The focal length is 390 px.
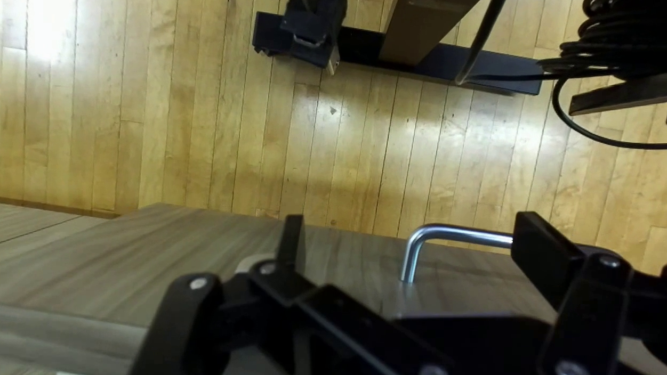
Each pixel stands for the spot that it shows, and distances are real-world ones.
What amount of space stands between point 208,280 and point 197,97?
0.88 m

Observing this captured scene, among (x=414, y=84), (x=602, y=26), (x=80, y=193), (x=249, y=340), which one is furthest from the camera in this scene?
(x=80, y=193)

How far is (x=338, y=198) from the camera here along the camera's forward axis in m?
0.93

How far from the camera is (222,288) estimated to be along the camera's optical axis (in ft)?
0.37

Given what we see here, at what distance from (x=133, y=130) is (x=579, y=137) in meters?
1.04

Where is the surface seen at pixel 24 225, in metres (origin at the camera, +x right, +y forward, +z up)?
(-0.600, 0.762, -0.074)

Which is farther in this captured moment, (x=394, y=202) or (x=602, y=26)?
(x=394, y=202)

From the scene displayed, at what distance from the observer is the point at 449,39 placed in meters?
0.87

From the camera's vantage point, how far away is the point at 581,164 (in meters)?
0.89

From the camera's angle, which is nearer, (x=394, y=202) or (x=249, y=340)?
(x=249, y=340)

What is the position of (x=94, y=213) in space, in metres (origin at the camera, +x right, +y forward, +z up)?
(-0.576, 0.944, -0.064)

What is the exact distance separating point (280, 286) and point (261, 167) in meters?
0.84

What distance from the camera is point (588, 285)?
0.313 ft

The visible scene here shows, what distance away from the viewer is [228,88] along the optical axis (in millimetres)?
903

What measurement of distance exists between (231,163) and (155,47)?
31.6cm

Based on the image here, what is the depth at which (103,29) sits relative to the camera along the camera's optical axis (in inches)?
35.34

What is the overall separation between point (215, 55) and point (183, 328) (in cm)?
90.4

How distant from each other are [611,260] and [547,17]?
0.93 metres

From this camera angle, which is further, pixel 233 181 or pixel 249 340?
pixel 233 181

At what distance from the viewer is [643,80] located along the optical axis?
0.24 m

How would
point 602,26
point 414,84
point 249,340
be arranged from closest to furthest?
point 249,340
point 602,26
point 414,84

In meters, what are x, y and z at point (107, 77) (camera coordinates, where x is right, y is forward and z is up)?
(-0.529, 0.914, 0.258)

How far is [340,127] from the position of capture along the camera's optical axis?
0.90m
